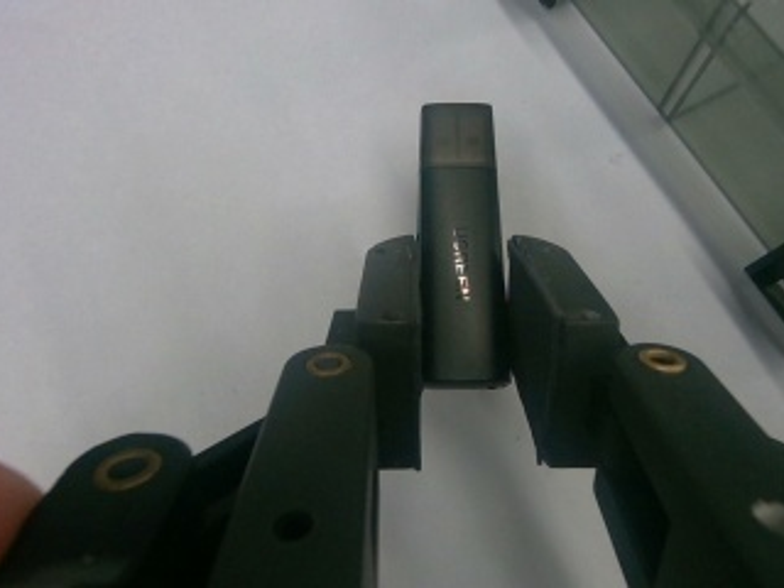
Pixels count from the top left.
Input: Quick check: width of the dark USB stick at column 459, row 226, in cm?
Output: 1.5 centimeters
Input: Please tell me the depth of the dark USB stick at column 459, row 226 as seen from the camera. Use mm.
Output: 99 millimeters
